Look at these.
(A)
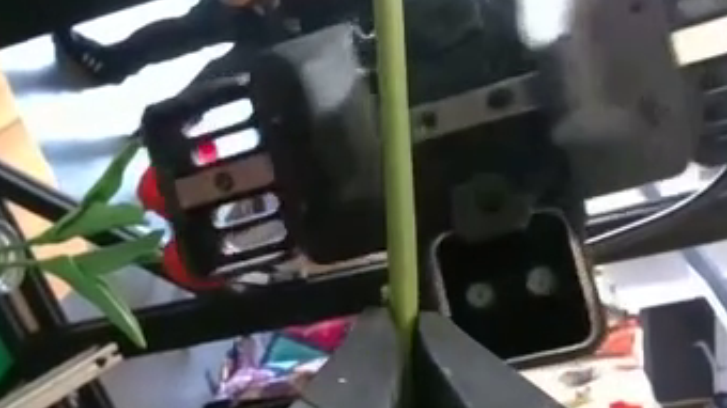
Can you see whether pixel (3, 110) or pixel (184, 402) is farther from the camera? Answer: Pixel (184, 402).
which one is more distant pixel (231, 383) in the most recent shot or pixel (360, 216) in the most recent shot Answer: Pixel (231, 383) in the most recent shot.
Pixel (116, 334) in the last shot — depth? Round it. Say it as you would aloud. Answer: Sixty-three centimetres.
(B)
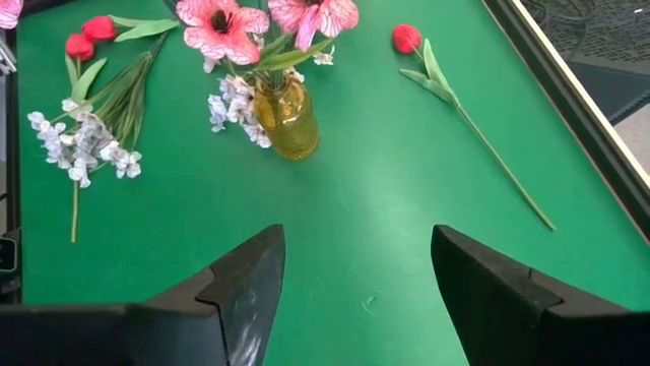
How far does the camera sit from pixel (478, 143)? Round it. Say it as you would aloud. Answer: Forty-one centimetres.
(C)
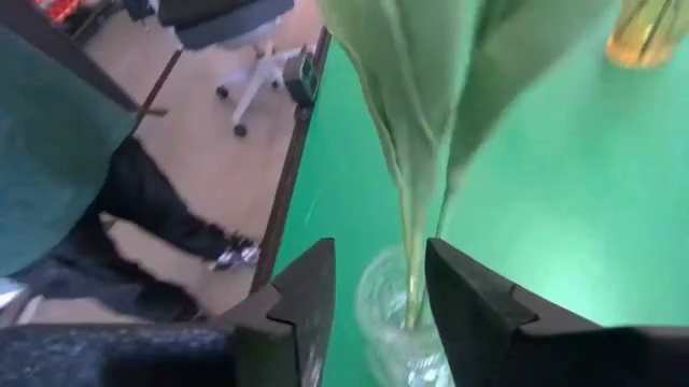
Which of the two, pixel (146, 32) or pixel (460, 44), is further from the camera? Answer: Pixel (146, 32).
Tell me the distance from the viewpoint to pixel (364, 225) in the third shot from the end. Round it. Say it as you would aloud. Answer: Nineteen centimetres.
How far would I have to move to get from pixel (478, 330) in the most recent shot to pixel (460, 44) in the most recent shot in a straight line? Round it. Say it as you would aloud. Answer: Eight centimetres.
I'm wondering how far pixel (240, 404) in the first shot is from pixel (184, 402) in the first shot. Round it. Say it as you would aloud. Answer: Twenty-eight centimetres.
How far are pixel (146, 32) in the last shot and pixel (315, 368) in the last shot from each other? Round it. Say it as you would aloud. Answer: Three hundred fifty-eight centimetres.
